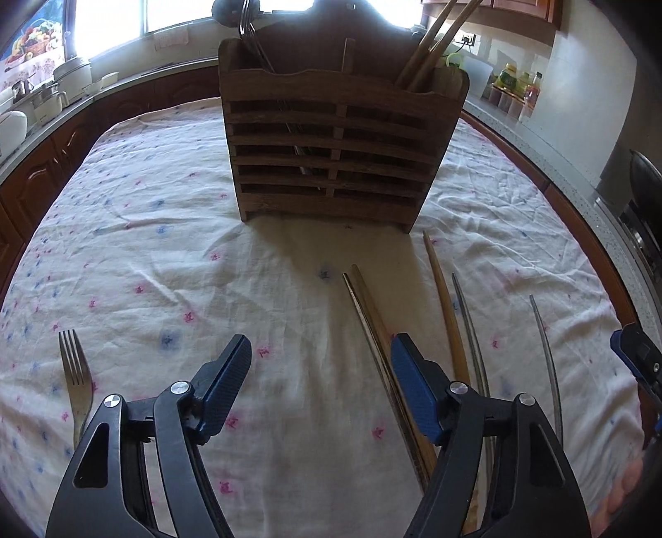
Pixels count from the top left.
Input: Need to know the nearer one: the flowered cloth at column 165, row 248 or the wooden utensil holder at column 339, row 144. Reply in plain English.
Output: The wooden utensil holder is the nearer one.
Input: Compare the depth of pixel column 391, row 484 and pixel column 464, row 215; which is closer to the camera? Reply in plain English.
Output: Pixel column 391, row 484 sits closer.
Input: Tell me how far into the scene pixel column 213, row 123 sits, measured from the camera. Reply in plain English.
Output: Depth: 31.8 centimetres.
Input: distance from camera to pixel column 241, row 425? Reply in plain English.
Output: Roughly 10.8 centimetres.
Input: Tell me the distance from the viewpoint to pixel column 429, row 109. Reply in plain English.
Output: That's 12.1 centimetres.
Input: Give the depth of pixel column 262, row 460 relative to the camera. Reply in plain English.
Output: 9.8 centimetres, roughly.
Input: How far is pixel column 255, row 456 from me, looking through this camera? Reply in plain English.
Output: Its depth is about 9.9 centimetres.
